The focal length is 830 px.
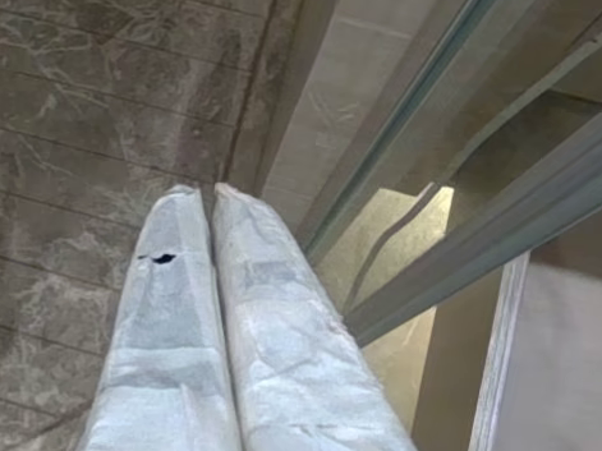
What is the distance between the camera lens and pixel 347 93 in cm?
60.3

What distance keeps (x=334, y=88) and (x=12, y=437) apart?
526mm

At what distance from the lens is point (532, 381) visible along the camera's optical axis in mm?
770

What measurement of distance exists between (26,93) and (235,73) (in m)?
0.258

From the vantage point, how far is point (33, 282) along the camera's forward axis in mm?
908

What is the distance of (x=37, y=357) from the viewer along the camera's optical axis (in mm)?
885

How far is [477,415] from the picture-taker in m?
0.625

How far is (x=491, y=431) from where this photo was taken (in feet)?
2.018

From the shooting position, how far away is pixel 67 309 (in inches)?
35.78

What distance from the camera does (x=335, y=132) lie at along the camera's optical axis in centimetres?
65.0

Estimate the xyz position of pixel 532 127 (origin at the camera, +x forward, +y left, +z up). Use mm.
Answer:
(703, -173, 76)

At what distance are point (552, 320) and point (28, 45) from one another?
2.167 ft

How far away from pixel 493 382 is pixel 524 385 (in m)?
0.150

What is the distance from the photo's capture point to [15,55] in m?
0.984

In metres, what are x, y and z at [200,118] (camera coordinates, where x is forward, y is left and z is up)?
(1.015, 0.126, 0.130)

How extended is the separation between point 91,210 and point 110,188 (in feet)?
0.116

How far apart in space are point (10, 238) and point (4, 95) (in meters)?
0.181

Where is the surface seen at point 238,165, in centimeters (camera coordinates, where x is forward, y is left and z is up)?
(100.7, 7.9, 7.1)
